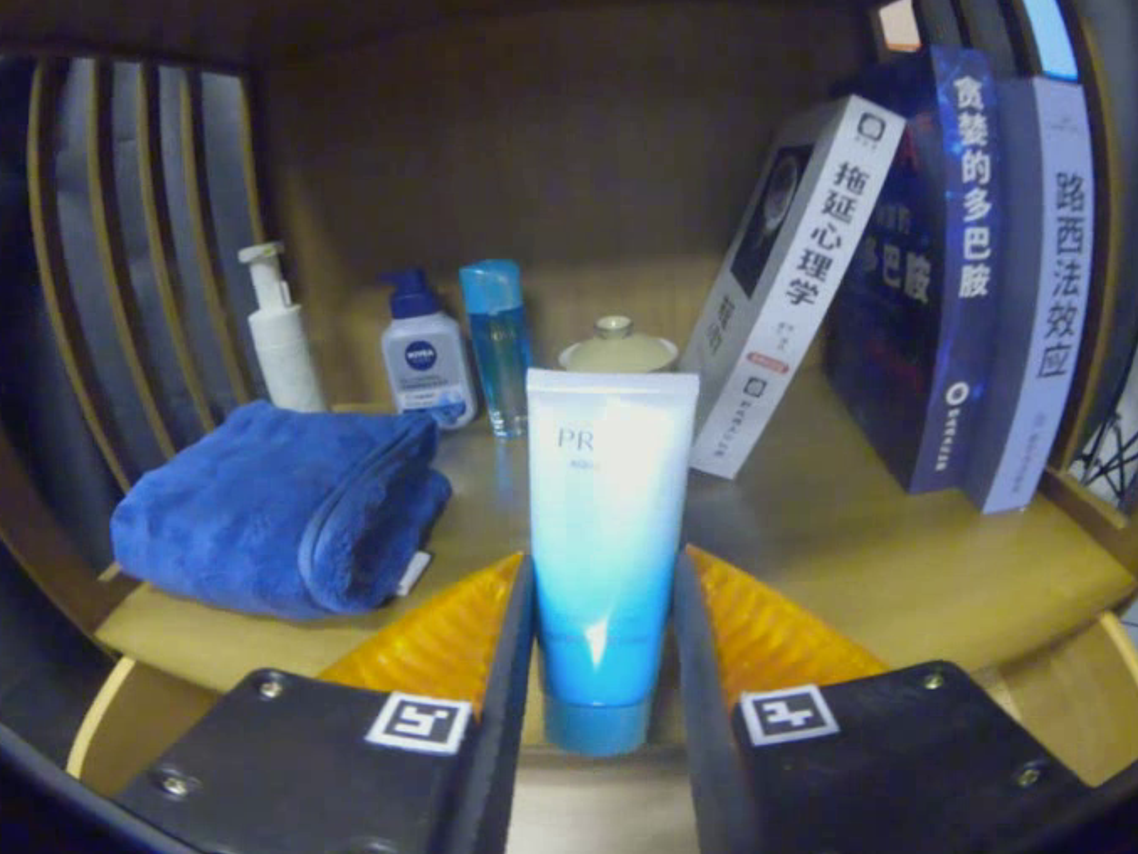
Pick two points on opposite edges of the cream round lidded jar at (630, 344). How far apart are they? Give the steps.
Actual span ≈ 7.1 cm
Endpoints: (574, 342), (676, 346)
Span in the image = √((676 − 574)² + (346 − 342)²) = 102 px
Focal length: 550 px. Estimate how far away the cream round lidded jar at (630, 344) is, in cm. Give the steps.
Depth = focal length × actual span ÷ span in the image = 550 × 7.1 ÷ 102 = 38.3 cm
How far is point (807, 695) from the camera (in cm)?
6.2
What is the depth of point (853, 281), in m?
0.350
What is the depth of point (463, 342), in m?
0.397
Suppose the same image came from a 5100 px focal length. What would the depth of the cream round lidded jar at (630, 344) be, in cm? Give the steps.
Depth = focal length × actual span ÷ span in the image = 5100 × 7.1 ÷ 102 = 355.0 cm
